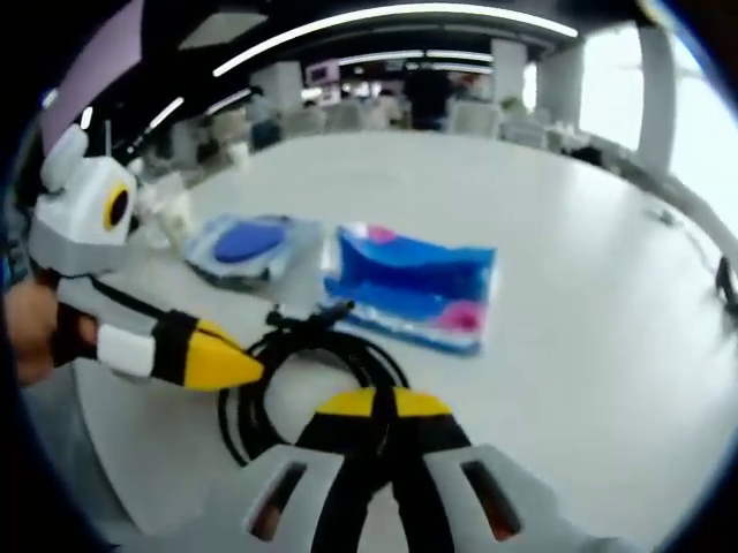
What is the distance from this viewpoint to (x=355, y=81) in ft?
8.675

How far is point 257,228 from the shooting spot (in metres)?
0.279

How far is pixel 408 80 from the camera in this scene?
188.6cm

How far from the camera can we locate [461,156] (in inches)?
20.66

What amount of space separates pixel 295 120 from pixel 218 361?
3054mm

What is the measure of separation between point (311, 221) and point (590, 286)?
12.85 inches

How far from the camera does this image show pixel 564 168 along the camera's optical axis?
1.696 feet

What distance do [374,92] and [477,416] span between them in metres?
3.512

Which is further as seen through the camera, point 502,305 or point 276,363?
point 502,305

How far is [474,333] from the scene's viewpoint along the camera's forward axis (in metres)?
0.156

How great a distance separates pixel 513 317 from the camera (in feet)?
0.556

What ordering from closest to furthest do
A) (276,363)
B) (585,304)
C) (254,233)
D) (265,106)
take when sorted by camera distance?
(276,363) → (585,304) → (254,233) → (265,106)

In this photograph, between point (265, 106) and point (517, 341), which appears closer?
point (517, 341)

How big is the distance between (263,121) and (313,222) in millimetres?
3634

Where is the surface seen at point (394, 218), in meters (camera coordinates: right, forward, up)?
(0.018, 0.291, 0.076)

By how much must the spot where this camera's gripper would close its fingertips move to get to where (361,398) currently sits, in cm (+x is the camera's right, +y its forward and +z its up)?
(-1.9, -3.3, 0.6)

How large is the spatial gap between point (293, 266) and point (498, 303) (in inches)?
7.58

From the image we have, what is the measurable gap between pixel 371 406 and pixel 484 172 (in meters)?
0.481

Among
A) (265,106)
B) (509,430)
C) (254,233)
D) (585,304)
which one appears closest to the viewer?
(509,430)

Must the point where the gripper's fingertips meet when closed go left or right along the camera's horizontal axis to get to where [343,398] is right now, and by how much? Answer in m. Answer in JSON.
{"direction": "left", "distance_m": 0.027}

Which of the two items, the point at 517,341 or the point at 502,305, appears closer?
the point at 517,341

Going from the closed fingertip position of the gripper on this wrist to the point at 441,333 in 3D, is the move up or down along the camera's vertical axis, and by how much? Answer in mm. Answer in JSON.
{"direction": "up", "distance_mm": 20}

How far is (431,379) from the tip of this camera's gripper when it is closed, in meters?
0.025

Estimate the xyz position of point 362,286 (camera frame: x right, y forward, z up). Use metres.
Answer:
(-0.014, 0.194, -0.004)

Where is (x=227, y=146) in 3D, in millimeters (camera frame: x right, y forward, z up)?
(-3098, 3710, 2729)

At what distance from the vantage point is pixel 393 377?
0.145m

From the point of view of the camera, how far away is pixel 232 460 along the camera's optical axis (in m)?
0.099
